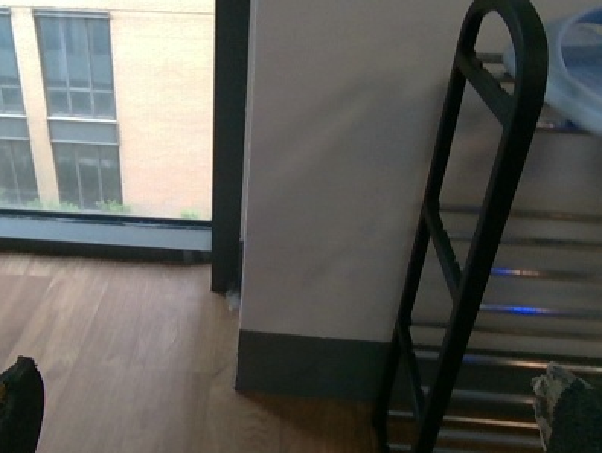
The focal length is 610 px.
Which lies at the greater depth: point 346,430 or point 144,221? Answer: point 144,221
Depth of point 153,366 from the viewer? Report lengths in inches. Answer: 32.7
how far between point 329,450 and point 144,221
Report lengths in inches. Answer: 23.4
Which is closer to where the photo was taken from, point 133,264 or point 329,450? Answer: point 329,450
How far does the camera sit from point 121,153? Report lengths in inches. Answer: 42.3
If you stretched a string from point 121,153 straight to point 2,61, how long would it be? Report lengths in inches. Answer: 9.9
